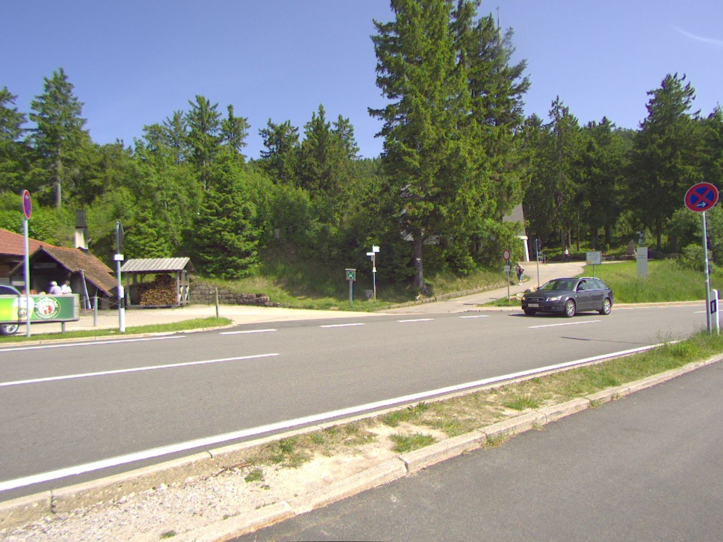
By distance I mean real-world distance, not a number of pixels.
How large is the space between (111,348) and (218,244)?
22099mm

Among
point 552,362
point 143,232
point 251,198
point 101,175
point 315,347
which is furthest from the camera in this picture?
point 101,175

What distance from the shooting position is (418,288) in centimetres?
2730

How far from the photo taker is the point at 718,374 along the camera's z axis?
22.4 feet

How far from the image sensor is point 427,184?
84.1 feet

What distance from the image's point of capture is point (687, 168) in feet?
165

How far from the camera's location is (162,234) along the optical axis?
30.2 metres

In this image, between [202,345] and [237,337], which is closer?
[202,345]

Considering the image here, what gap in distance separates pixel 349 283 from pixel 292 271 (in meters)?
3.95

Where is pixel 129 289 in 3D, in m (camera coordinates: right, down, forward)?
(-13.79, 1.06, 25.84)

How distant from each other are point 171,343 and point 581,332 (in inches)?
373

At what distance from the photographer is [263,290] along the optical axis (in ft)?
89.4

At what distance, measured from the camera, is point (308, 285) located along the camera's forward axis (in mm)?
28138

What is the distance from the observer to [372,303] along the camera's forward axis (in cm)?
2430

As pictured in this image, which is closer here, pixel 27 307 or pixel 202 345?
pixel 202 345

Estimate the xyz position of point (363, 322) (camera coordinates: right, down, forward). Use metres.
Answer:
(0.04, 1.44, 12.92)

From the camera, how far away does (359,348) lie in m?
8.31

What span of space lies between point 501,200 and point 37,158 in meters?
55.3

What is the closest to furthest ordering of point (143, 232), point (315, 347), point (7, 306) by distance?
point (315, 347), point (7, 306), point (143, 232)

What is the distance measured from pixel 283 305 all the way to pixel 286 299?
82 centimetres

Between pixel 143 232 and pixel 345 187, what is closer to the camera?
pixel 143 232

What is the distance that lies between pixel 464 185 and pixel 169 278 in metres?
17.9

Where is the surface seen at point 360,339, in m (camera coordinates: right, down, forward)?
(-0.03, 1.38, 9.28)
